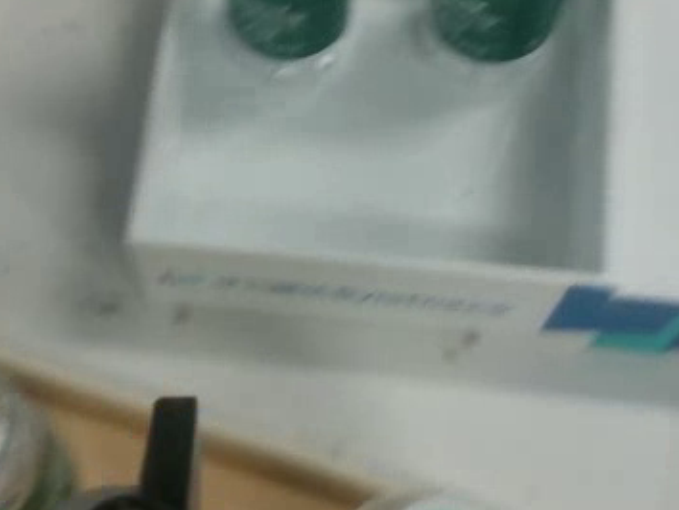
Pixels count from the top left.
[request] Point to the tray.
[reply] (277, 484)
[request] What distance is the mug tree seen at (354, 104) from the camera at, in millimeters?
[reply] Not in the image
